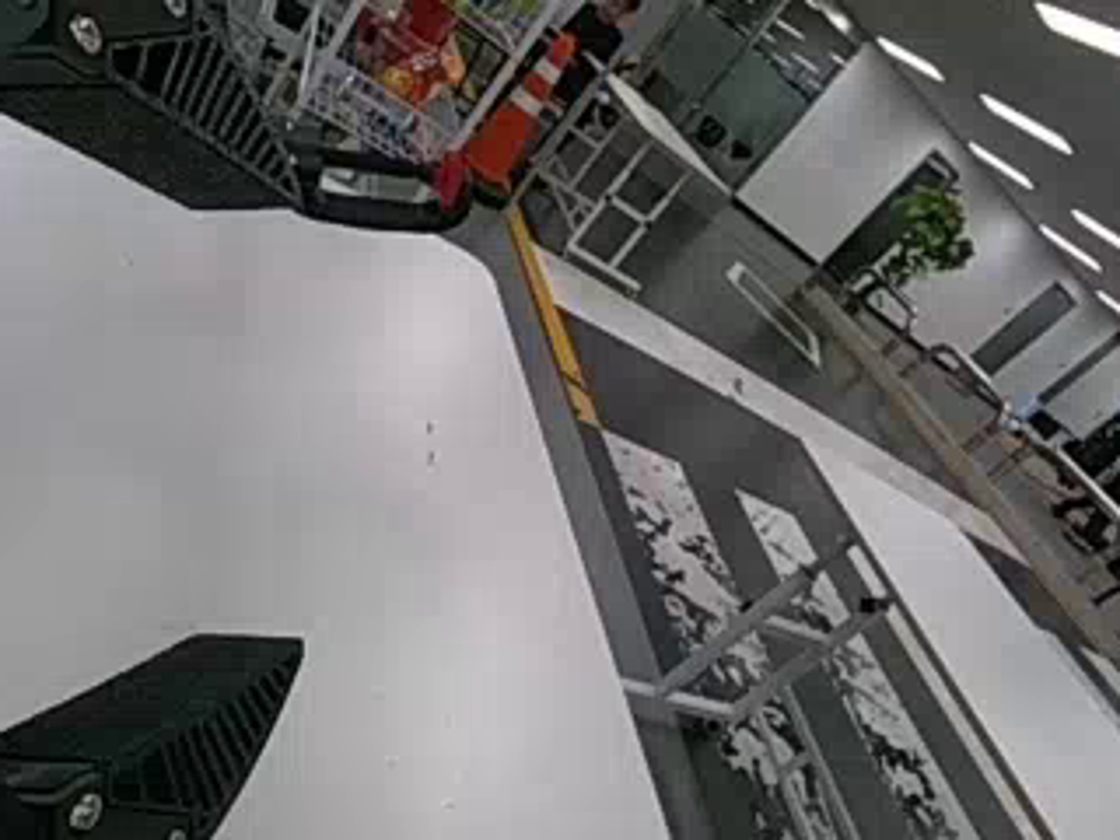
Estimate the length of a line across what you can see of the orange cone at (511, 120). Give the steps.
Physical size ~ 55.0 cm
Opposite edges: (483, 178), (540, 61)
Apparent size = sqrt((540 - 483)**2 + (178 - 61)**2) = 130 px
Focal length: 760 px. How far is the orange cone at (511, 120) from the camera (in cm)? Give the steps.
Distance from the camera = focal length * physical size / apparent size = 760 * 55.0 / 130 = 321.5 cm
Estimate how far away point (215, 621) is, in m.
0.40
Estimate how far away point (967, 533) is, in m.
5.24
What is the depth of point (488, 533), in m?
0.59
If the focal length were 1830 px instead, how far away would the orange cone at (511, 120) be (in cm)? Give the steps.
Distance from the camera = focal length * physical size / apparent size = 1830 * 55.0 / 130 = 774.2 cm
